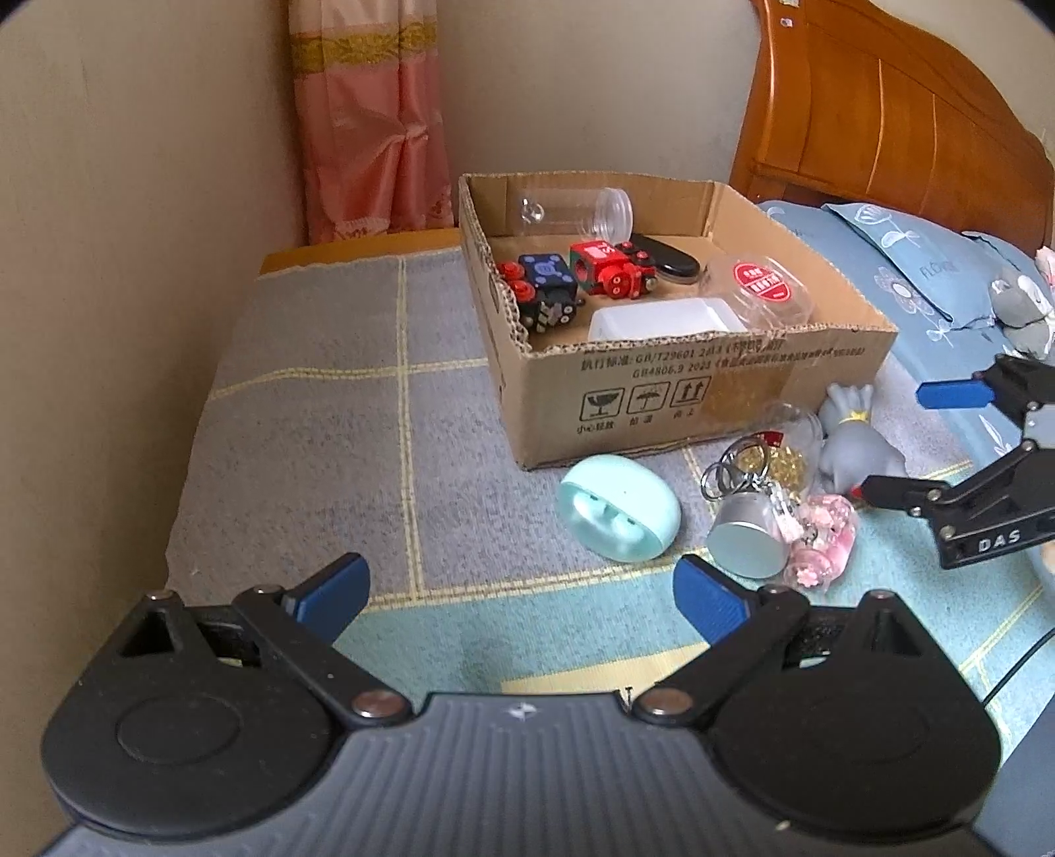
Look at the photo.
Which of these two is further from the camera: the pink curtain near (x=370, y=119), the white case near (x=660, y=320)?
The pink curtain
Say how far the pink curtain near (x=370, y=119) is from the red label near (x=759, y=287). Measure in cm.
61.2 cm
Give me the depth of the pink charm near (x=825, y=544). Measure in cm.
20.1 cm
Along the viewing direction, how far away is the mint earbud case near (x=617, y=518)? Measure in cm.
21.6 cm
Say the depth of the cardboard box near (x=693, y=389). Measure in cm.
23.3 cm
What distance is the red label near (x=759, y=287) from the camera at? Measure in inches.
11.4 in
